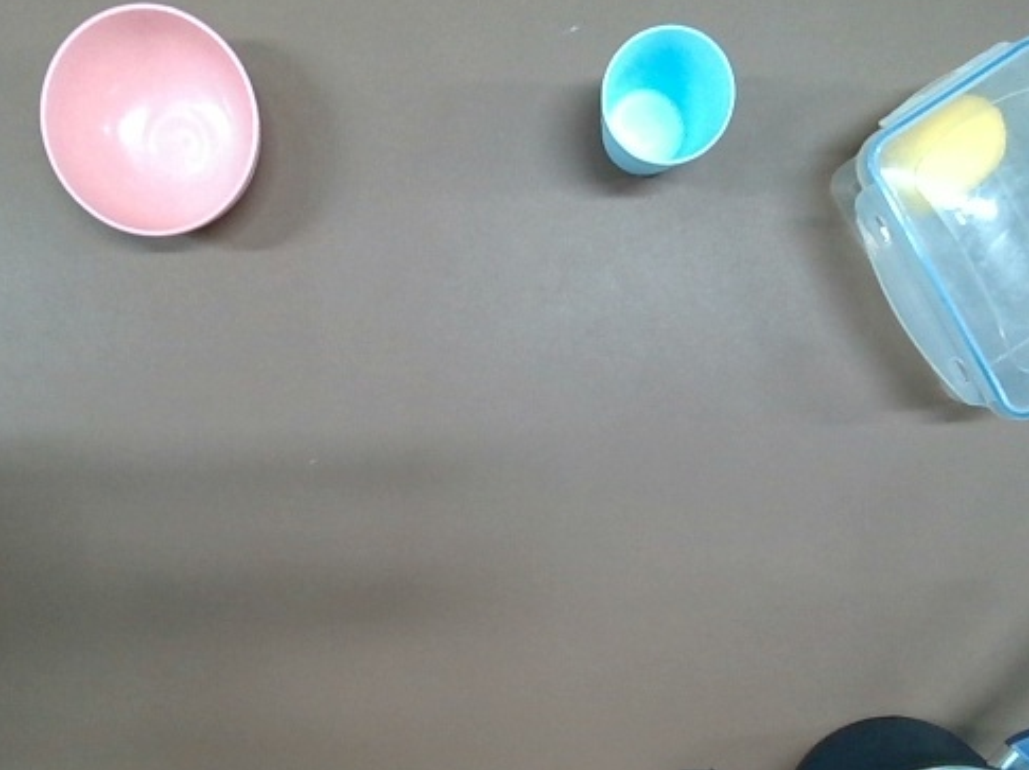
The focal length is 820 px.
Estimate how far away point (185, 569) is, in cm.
59.9
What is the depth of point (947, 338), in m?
0.51
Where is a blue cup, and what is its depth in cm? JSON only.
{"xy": [667, 79], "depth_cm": 52.3}
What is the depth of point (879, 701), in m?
0.61
